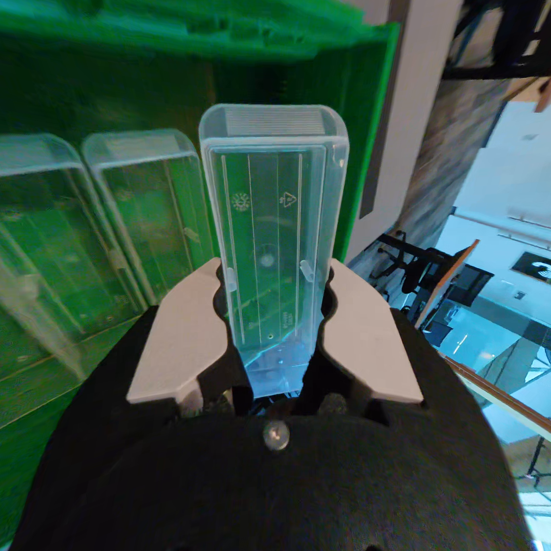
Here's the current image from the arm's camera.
What is the direct line distance between the surface at [69, 374] and the surface at [545, 465]? 660.1 centimetres.
Quick one: depth of the green bin seen at [357, 126]? 16.2 centimetres.
Camera-to-surface at [197, 364] range? 6.9 centimetres.
